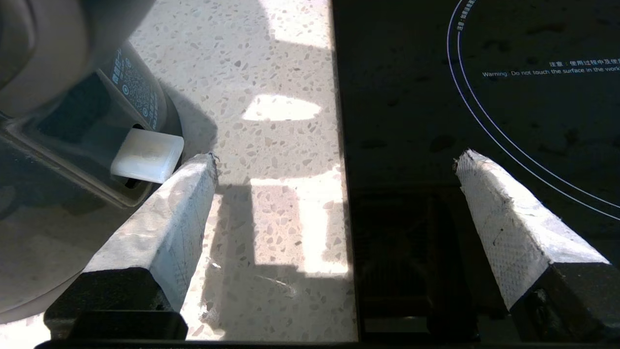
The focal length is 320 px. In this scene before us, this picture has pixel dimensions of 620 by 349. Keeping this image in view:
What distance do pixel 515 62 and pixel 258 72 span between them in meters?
0.151

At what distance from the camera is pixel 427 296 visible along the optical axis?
0.128 meters

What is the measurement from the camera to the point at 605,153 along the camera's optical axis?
6.11 inches

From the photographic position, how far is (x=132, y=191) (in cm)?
12.2

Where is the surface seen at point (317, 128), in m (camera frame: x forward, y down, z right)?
(0.170, -0.024, 0.004)

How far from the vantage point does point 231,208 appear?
152mm

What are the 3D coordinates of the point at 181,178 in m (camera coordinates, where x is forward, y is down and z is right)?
(0.109, 0.001, -0.044)

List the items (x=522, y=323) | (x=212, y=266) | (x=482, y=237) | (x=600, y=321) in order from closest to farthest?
(x=600, y=321)
(x=522, y=323)
(x=482, y=237)
(x=212, y=266)

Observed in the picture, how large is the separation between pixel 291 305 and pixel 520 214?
0.298 ft

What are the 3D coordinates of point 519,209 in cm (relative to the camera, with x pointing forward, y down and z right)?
(8.9, 1.0, 5.9)

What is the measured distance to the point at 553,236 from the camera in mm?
80

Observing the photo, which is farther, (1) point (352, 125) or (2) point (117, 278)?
(1) point (352, 125)

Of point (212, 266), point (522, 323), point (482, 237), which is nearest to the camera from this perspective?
point (522, 323)

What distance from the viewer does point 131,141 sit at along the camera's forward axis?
11.4 centimetres

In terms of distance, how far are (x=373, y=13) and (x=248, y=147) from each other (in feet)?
0.404

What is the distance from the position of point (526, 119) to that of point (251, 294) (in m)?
0.163

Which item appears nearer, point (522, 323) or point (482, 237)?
point (522, 323)

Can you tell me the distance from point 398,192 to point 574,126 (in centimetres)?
10.1

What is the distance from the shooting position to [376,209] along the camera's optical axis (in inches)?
5.76

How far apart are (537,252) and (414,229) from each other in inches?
2.56

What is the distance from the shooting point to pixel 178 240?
0.288 ft

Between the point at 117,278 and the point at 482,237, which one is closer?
the point at 117,278

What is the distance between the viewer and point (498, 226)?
96 mm
